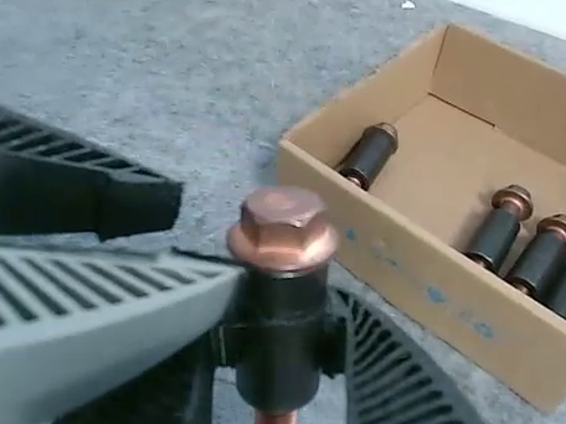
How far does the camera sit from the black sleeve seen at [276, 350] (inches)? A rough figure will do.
Its depth is about 4 in.

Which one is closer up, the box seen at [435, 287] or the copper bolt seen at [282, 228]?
Closer: the copper bolt

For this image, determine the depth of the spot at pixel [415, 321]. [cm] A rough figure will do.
Estimated at 25 cm.

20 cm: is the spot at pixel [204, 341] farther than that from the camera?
No

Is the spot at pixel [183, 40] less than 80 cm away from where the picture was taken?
Yes

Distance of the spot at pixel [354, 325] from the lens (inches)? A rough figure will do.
Roughly 4 in from the viewpoint.

